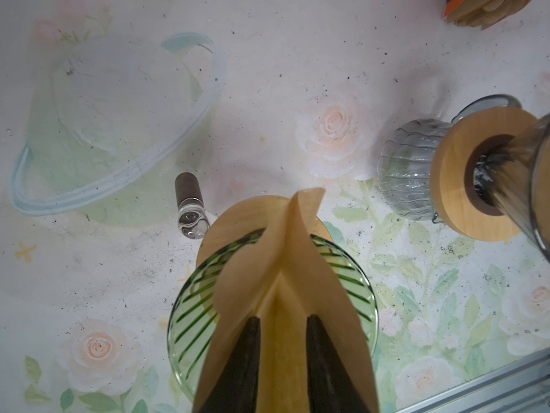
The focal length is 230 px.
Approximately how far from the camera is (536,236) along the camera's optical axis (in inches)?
4.47

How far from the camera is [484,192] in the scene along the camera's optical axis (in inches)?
6.84

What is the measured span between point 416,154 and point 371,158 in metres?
0.060

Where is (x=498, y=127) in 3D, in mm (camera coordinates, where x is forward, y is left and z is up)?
(170, -173, 57)

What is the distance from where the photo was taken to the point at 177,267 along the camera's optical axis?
0.945ft

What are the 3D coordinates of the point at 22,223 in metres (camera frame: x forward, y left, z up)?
(0.275, 0.284, -0.018)

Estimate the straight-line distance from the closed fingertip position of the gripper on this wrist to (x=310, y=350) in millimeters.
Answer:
18

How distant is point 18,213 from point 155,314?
184 millimetres

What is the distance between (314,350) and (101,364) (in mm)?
346

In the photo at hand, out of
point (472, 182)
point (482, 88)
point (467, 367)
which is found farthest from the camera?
point (467, 367)

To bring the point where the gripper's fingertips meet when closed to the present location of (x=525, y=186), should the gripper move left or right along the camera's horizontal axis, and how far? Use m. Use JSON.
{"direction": "right", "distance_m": 0.129}

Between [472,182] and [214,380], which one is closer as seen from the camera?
[214,380]

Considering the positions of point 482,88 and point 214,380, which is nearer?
point 214,380

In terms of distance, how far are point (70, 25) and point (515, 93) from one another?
1.708 feet

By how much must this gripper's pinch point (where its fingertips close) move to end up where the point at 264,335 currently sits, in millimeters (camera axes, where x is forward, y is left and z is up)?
(6, 7, -4)

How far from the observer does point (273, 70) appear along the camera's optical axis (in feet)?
0.855

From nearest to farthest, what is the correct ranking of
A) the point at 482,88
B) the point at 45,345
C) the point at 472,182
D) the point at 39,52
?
the point at 472,182 < the point at 39,52 < the point at 482,88 < the point at 45,345

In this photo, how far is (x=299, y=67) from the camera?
26.1cm

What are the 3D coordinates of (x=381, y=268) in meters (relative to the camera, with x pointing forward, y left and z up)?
(0.299, -0.139, -0.075)

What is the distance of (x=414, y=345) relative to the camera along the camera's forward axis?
31.7cm

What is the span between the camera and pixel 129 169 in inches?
10.65

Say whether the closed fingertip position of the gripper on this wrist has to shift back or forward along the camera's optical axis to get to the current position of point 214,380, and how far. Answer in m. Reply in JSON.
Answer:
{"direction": "back", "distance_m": 0.024}

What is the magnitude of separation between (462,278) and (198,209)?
34.9cm

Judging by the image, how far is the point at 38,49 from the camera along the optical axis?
0.250 meters

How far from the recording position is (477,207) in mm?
178

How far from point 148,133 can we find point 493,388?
56.8cm

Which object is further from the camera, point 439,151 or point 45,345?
point 45,345
